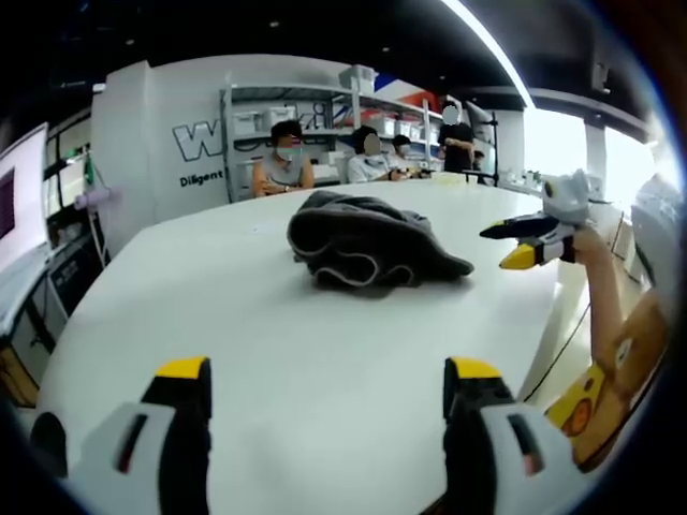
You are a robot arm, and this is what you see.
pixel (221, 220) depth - 0.74 m
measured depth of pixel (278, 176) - 1.67 m
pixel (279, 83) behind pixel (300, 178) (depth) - 0.27 m
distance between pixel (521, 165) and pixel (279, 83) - 5.60 m
